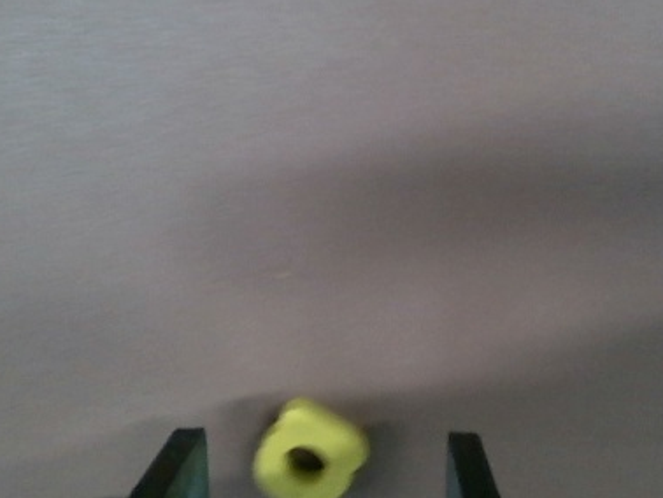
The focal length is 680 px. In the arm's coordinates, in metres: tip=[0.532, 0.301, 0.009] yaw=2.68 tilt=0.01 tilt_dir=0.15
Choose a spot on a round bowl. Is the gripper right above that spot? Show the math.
Round bowl: pixel (309, 456)
Where the gripper would land: (332, 449)
Offset right in the picture ≈ -0.006 m
Offset up in the picture ≈ -0.004 m
Picture right, in the arm's axes = (cos(yaw), sin(yaw)) = (cos(2.68), sin(2.68)) = (-0.895, 0.445)
Picture up, in the arm's axes = (-sin(yaw), cos(yaw)) = (-0.445, -0.895)
Move = offset right · picture right + offset up · picture up = -0.006 · (-0.895, 0.445) + (-0.004) · (-0.445, -0.895) = (0.007, 0.001) m
Target = tip + move = (0.532, 0.301) + (0.007, 0.001) = (0.539, 0.302) m
Length of the move = √(0.007² + 0.001²) = 0.007 m
Lined up (within 0.02 m)? 0.007 < 0.02, so yes
